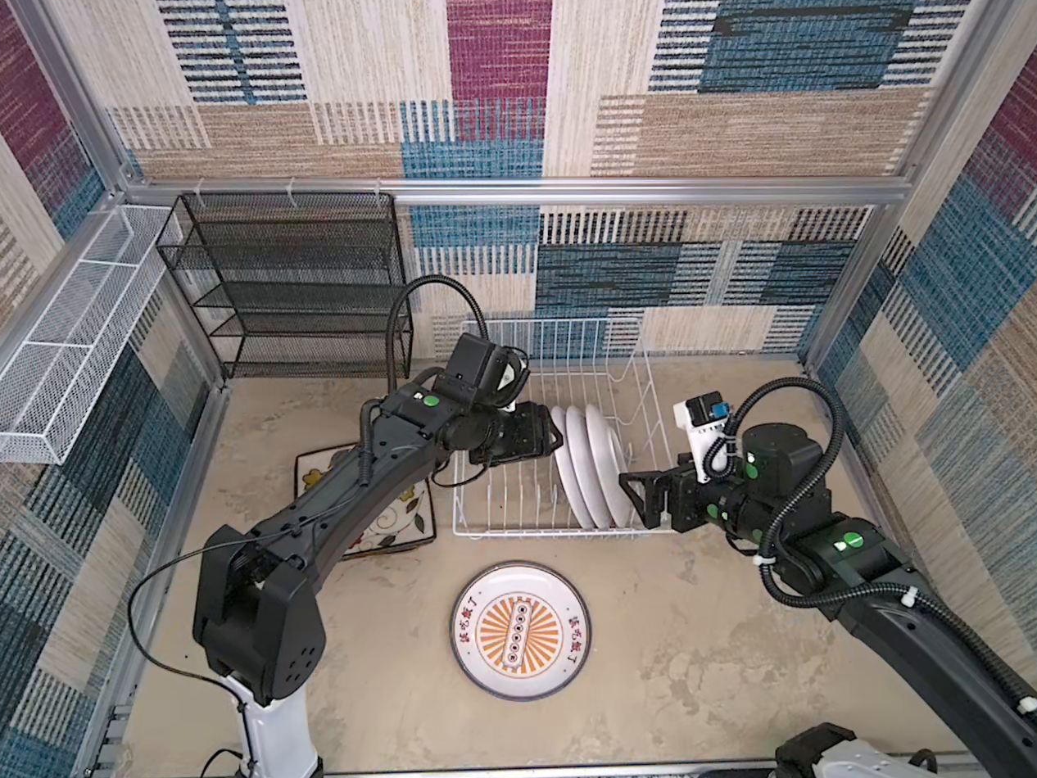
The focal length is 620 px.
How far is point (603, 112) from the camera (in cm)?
88.4
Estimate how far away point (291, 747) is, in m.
0.608
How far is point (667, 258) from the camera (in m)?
1.094
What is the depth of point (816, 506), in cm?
57.0
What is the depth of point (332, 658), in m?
0.876
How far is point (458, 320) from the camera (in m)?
1.182
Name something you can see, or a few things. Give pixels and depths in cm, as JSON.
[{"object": "black wire shelf", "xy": [283, 285], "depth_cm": 111.3}]
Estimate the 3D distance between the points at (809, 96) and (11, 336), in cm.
107.7
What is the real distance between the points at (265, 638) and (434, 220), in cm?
75.2
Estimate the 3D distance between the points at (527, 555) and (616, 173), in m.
0.614
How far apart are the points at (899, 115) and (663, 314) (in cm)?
45.8
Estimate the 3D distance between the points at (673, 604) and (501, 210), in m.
0.672
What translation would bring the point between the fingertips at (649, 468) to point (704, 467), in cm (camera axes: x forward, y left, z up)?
-11.2, -3.0, 1.0
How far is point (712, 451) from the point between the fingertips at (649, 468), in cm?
12.5
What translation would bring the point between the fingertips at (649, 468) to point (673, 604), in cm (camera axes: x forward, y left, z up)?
14.7, -7.3, -21.1
